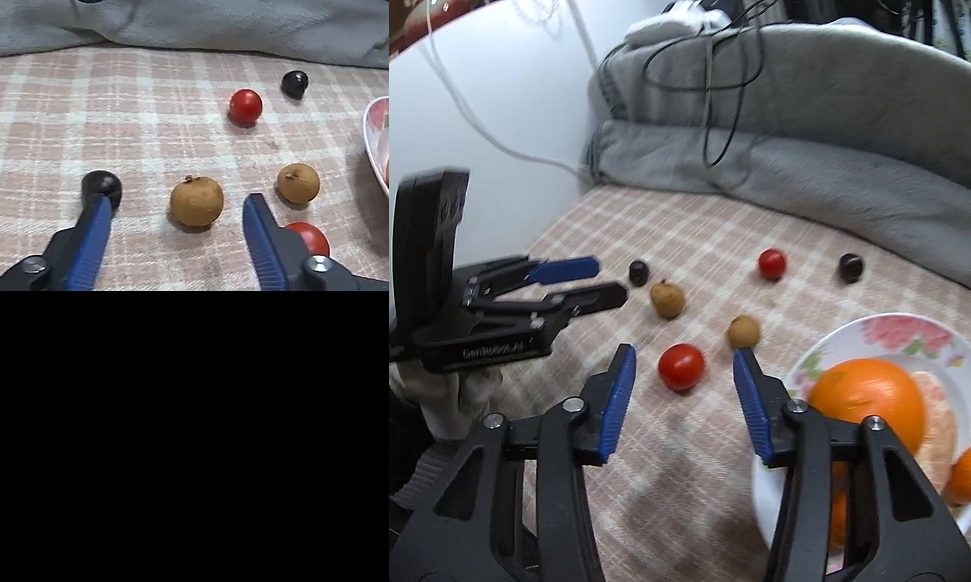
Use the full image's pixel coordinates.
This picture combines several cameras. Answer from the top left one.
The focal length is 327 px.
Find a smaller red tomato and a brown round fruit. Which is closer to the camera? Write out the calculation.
Smaller red tomato: at (245, 107), depth: about 22.9 cm
Brown round fruit: at (195, 201), depth: about 15.9 cm
Depths: 15.9 < 22.9
Closer: brown round fruit
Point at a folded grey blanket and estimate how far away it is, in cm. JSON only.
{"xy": [130, 14], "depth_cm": 26.3}
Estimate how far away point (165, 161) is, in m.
0.20
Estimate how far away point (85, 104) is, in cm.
22.1
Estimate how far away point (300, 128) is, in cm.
25.0
